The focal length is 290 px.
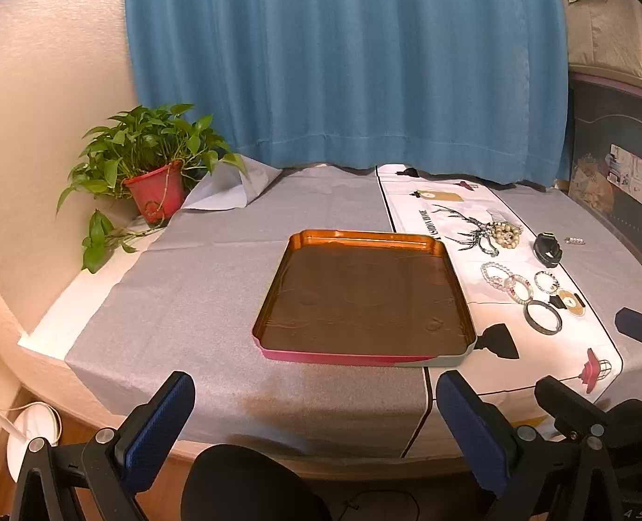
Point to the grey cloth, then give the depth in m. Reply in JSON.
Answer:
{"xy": [205, 280], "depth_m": 0.429}

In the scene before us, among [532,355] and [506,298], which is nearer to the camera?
[532,355]

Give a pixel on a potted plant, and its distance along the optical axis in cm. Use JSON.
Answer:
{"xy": [149, 168], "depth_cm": 56.3}

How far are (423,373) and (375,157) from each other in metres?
0.643

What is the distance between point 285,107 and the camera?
68.0 cm

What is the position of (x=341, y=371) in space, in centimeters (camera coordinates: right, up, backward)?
(2.1, -11.3, -27.8)

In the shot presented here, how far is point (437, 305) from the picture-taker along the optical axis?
347mm

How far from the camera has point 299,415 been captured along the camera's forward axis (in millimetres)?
254

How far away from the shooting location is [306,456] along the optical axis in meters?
0.313

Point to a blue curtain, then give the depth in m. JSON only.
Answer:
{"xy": [345, 65], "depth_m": 0.612}

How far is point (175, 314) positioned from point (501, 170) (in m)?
0.830

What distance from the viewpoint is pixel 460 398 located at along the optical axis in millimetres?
84

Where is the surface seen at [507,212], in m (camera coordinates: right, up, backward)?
(0.442, 0.124, -0.575)

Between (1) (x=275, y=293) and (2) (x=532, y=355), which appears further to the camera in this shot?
(1) (x=275, y=293)

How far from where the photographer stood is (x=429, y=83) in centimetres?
58.8

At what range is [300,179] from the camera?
2.600ft

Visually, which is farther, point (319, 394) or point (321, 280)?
point (321, 280)

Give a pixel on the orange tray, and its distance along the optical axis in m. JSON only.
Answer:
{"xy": [363, 298], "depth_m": 0.368}

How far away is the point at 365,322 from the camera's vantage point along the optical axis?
334mm

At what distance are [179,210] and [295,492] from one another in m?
0.649

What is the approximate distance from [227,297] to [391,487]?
60.1 centimetres
